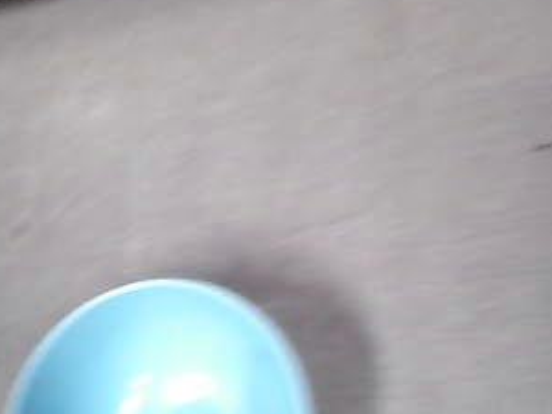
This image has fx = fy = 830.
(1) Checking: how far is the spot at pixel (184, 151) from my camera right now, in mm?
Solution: about 404 millimetres
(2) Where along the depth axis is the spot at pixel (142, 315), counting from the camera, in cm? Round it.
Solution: about 33 centimetres
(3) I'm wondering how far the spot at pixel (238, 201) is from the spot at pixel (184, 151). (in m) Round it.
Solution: about 0.04 metres
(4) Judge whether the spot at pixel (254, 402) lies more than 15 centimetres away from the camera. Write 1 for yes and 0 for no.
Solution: 1
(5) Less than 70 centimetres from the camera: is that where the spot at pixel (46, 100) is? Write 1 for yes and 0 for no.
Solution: 1
